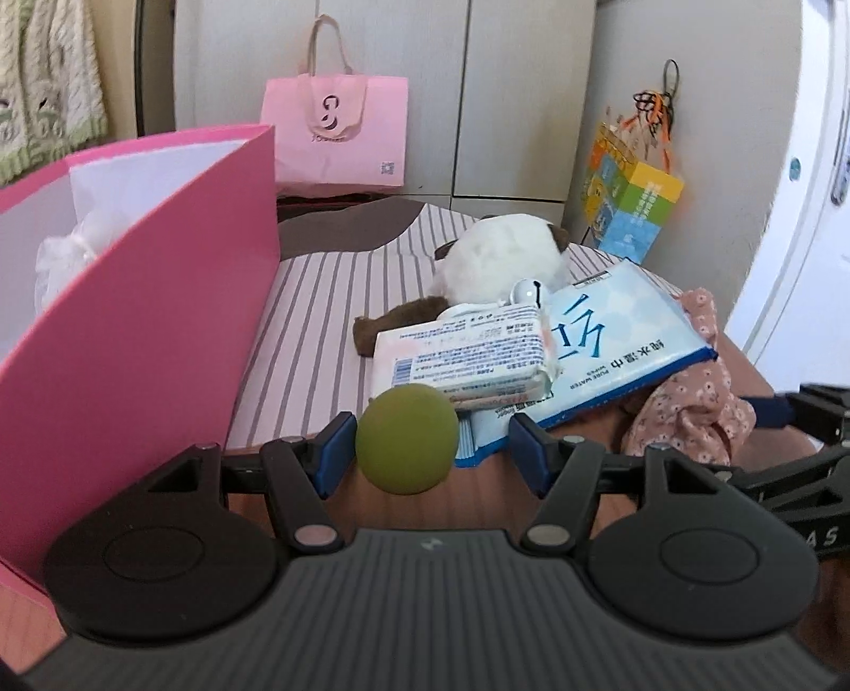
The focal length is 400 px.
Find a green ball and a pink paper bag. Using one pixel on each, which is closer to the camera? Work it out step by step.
Green ball: pixel (408, 430), depth ≈ 13.2 cm
Pink paper bag: pixel (128, 372), depth ≈ 8.0 cm
Comparison: 8.0 < 13.2
Closer: pink paper bag
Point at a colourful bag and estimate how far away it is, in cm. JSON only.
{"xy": [340, 128], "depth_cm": 72.8}
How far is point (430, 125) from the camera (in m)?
0.868
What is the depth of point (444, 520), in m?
0.143
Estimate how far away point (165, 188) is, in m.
0.243
